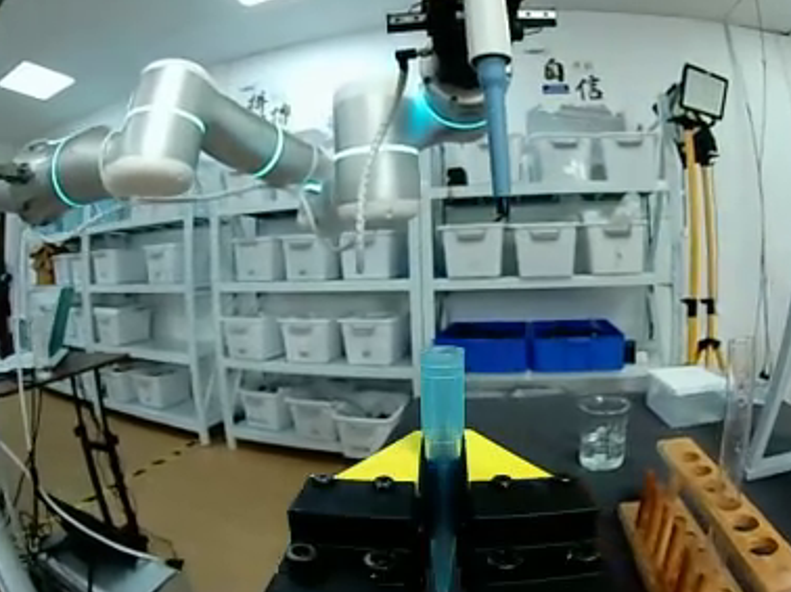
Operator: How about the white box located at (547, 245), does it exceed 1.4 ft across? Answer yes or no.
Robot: no
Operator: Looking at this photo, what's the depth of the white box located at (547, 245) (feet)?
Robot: 6.1 ft
